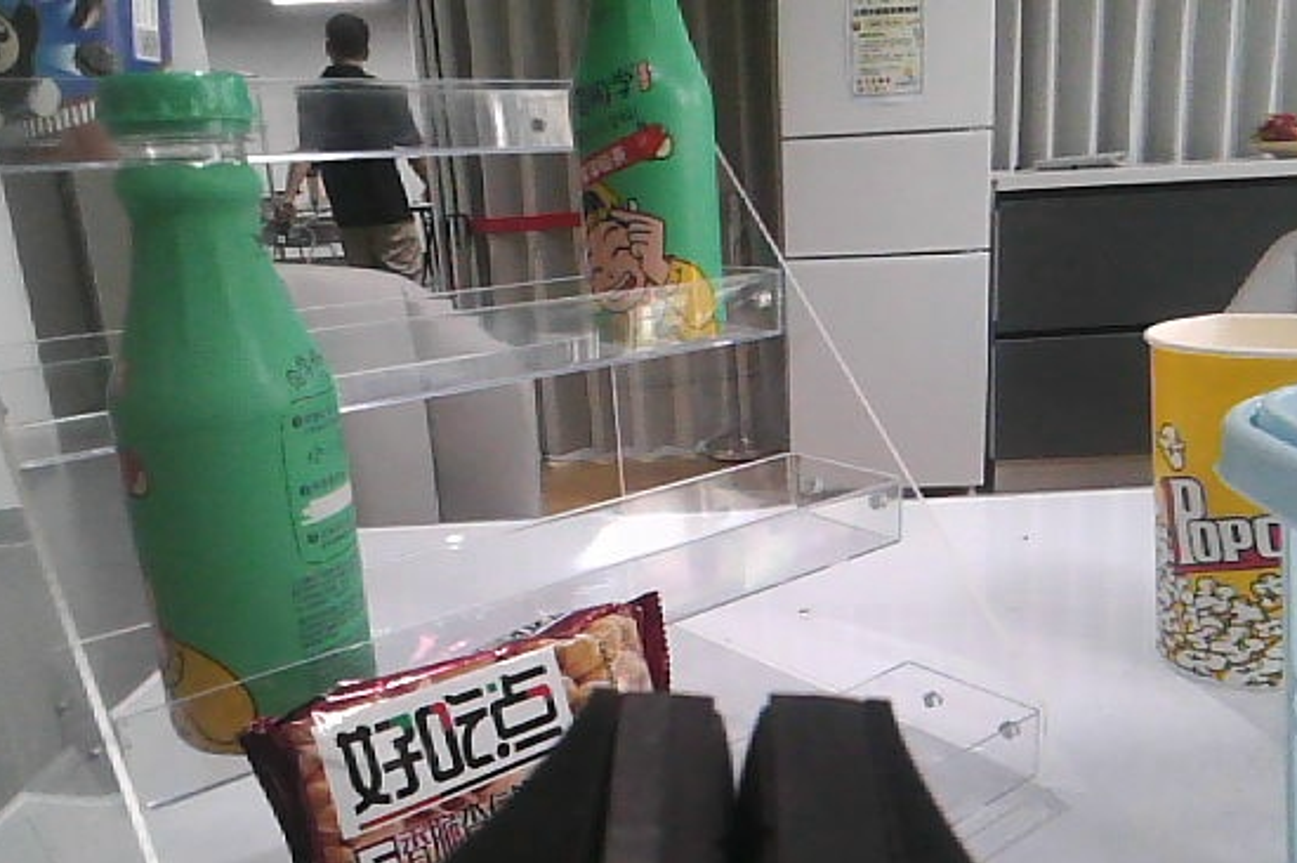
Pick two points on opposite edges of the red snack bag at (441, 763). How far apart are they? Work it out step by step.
True size ≈ 13.4 cm
Edges: (285, 834), (666, 664)
Apparent size = √((666 − 285)² + (834 − 664)²) = 417 px
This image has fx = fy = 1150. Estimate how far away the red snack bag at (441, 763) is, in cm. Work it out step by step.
Distance from the camera = focal length × true size ÷ apparent size = 1150 × 13.4 ÷ 417 = 37.0 cm
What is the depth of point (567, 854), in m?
0.083
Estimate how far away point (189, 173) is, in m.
0.331
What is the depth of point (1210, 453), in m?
0.564
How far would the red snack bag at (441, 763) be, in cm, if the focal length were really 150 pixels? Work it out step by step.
Distance from the camera = focal length × true size ÷ apparent size = 150 × 13.4 ÷ 417 = 4.8 cm
